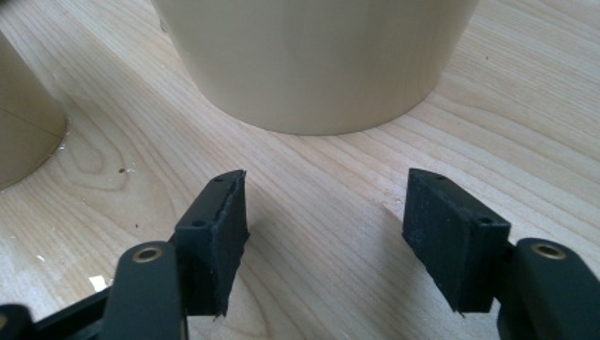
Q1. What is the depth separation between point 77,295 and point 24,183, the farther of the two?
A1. 0.021 m

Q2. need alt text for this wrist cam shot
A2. An open black gripper over a light wood-grain surface, facing a round beige object with another at the left edge.

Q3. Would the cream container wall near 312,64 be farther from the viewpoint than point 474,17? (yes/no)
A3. no

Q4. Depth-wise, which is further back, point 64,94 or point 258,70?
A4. point 64,94

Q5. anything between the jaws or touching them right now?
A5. No, the gripper looks empty.

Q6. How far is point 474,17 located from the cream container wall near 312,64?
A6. 0.130 m

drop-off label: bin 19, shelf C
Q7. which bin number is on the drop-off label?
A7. The drop-off label says bin 19.

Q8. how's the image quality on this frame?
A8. Evenly lit but a bit soft and grainy.

